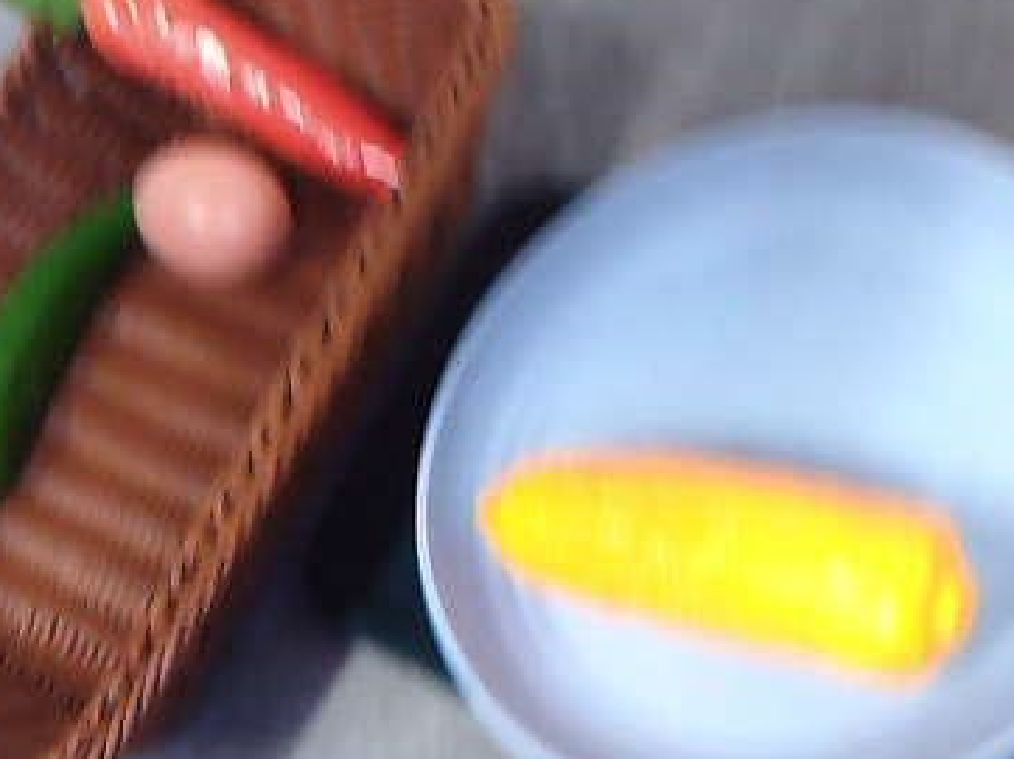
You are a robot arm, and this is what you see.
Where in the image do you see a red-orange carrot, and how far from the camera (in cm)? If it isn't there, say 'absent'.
<239, 65>, 42.7 cm
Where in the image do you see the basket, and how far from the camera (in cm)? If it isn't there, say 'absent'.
<166, 452>, 43.6 cm
